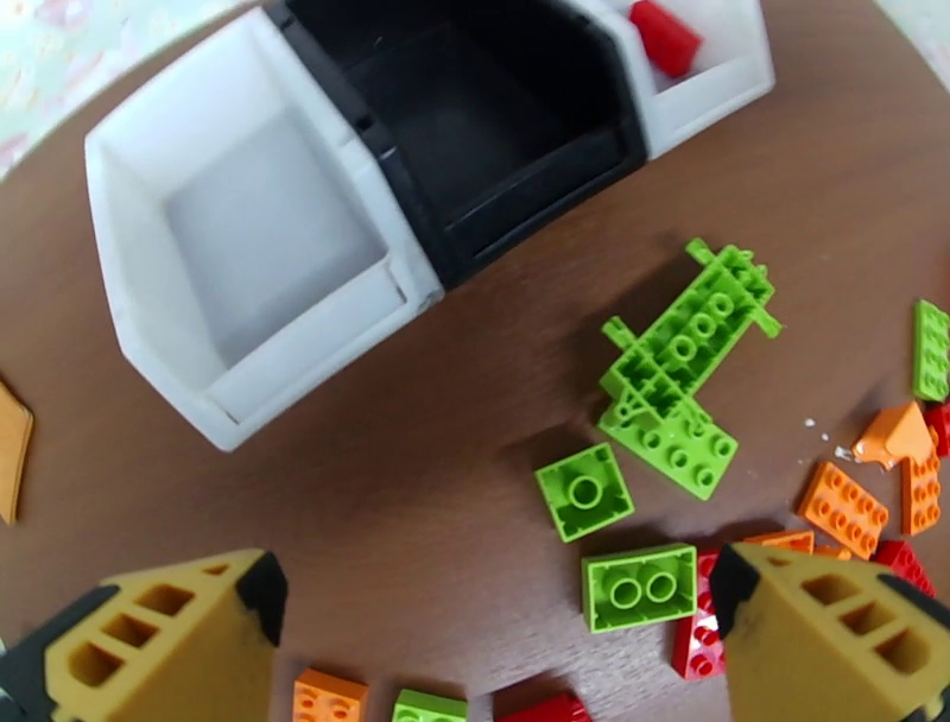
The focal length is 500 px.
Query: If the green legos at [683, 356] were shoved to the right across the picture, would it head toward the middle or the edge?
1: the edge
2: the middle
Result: 1
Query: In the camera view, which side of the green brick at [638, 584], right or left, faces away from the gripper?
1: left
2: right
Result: 2
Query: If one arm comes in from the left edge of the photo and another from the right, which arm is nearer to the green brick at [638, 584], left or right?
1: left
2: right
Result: 2
